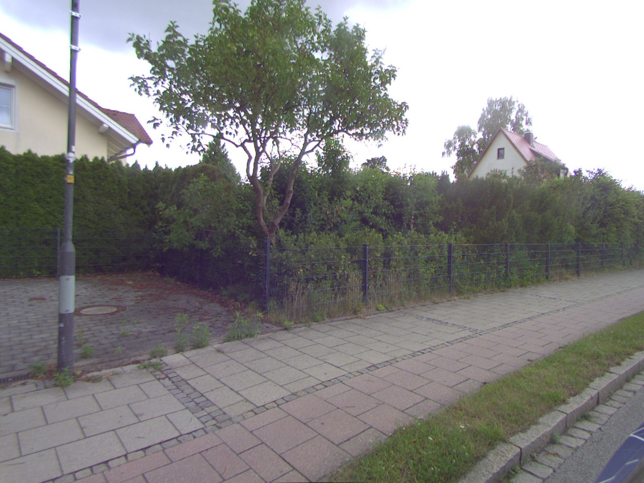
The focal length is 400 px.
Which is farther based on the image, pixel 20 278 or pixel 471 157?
pixel 471 157

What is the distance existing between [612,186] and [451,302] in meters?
12.3

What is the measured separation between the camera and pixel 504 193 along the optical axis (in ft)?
35.8

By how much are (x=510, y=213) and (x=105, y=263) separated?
1055 cm

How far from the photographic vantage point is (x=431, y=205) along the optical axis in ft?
33.8

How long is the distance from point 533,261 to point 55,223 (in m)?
11.9

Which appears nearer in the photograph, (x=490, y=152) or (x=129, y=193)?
(x=129, y=193)

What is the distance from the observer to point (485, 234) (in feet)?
32.6

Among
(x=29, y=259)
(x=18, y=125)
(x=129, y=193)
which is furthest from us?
(x=18, y=125)

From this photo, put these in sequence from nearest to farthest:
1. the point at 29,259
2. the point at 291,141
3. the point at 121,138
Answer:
1. the point at 291,141
2. the point at 29,259
3. the point at 121,138

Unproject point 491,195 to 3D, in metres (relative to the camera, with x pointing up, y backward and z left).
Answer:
(1.23, -10.89, -4.62)

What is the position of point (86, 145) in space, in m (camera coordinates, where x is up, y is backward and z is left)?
(3.20, -13.84, 8.19)

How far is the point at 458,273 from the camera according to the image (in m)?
8.39

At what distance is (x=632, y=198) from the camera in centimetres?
1615

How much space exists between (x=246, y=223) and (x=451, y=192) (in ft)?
20.6

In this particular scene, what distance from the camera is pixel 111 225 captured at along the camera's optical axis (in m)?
9.75

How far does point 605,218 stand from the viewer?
15263 mm

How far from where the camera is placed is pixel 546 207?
12.4 meters

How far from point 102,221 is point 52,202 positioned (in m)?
1.09

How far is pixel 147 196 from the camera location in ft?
34.5

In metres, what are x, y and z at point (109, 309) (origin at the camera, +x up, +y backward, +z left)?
(-1.01, -6.19, 3.29)

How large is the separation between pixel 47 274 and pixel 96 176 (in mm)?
2426

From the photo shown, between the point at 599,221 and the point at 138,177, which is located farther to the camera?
the point at 599,221
